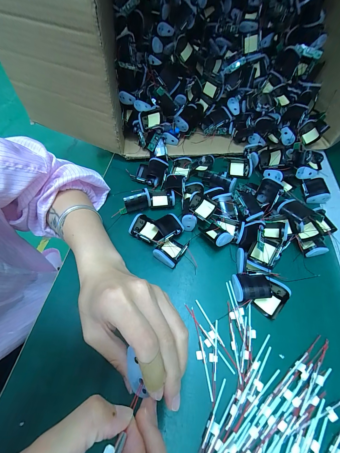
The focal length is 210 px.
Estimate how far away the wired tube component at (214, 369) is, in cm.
23.4
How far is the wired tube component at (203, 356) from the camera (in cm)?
24.0
